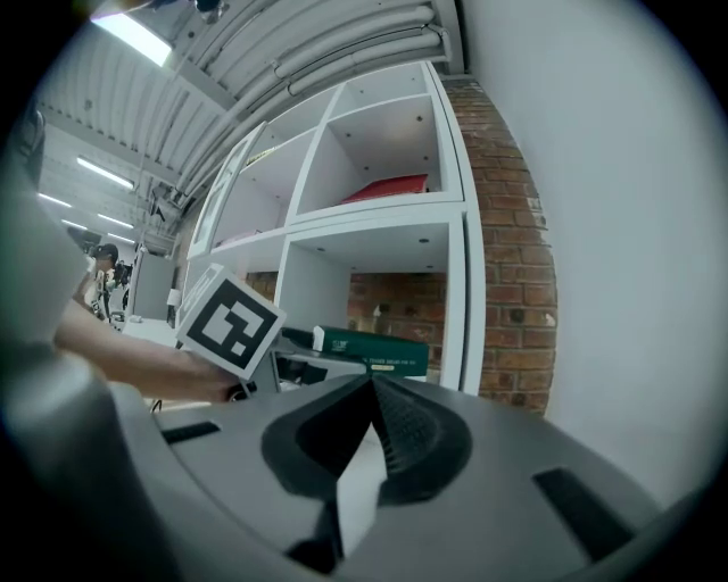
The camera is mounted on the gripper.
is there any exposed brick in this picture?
yes, there's a brick wall next to and behind the shelves.
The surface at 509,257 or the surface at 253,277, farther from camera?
surface at 253,277
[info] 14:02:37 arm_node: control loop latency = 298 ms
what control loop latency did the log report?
298 ms
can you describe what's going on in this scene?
a fisheye view from a gripper looks up at a white cubby shelf with a red item on an upper level and a green box-like item lower down. someone's arm reaches in from the left near a black and white square marker, and another person is in the background. the room has a white ceiling with pipes and long strip lights.
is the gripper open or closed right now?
it looks closed or nearly closed, with the fingers meeting at the tips.
